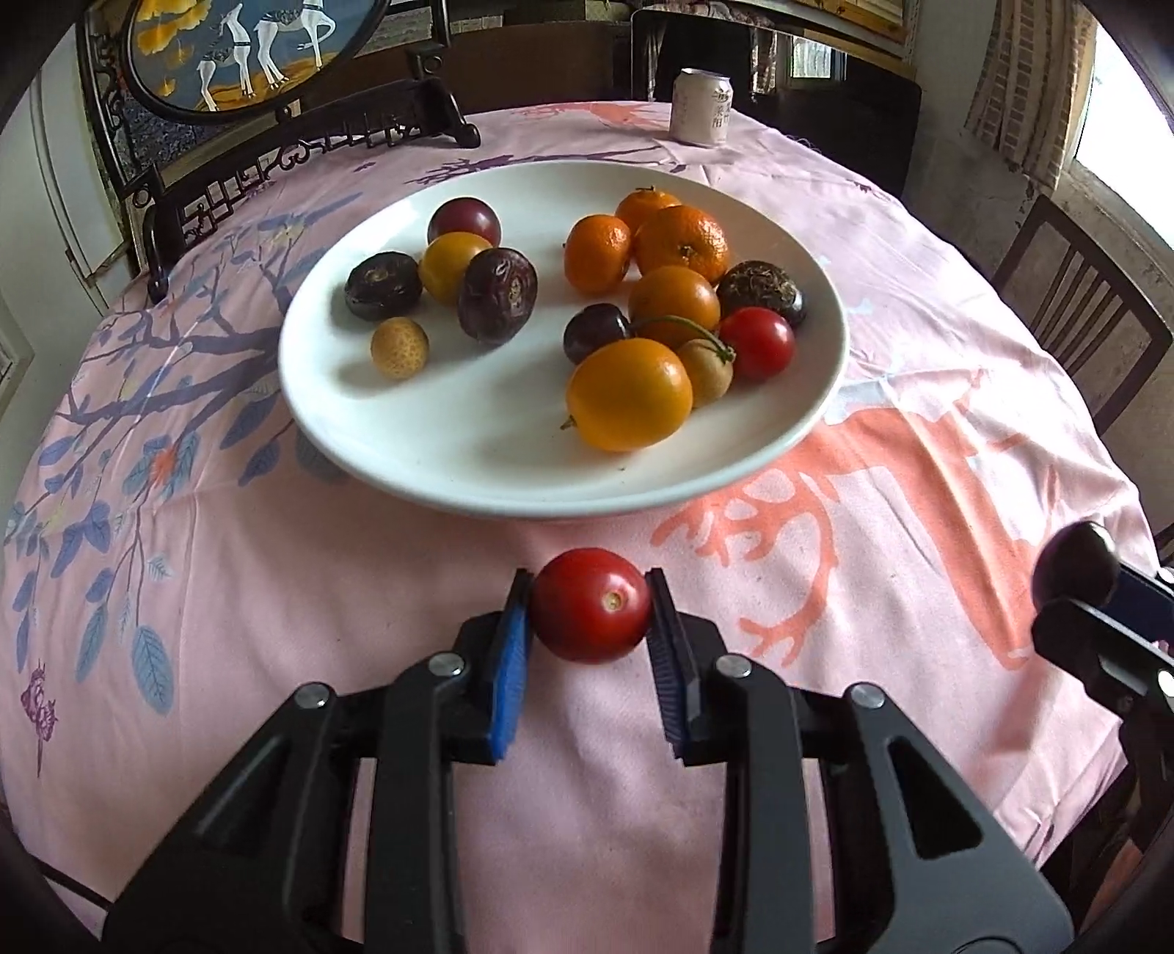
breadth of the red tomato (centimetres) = 2.9
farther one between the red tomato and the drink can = drink can
